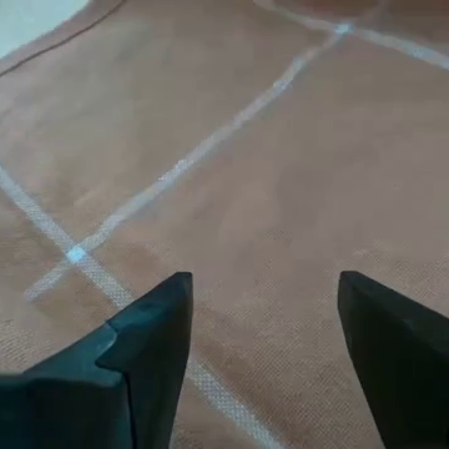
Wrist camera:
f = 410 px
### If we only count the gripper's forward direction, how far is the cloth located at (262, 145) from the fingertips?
The forward distance from the fingertips along the gripper's axis to the cloth located at (262, 145) is 3.5 inches.

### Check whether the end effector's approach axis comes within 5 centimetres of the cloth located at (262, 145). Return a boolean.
true

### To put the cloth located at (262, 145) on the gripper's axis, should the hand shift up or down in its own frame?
For pointing at the cloth located at (262, 145), the required vertical shift in the tool frame is up.

